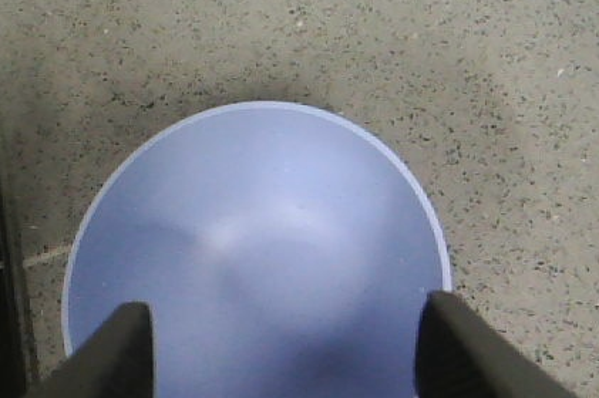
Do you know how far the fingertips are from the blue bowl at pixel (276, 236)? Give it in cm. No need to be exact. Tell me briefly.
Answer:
Roughly 22 cm.
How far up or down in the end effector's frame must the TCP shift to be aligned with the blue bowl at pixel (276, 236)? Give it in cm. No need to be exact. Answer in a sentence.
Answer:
The gripper should go 8 cm down.
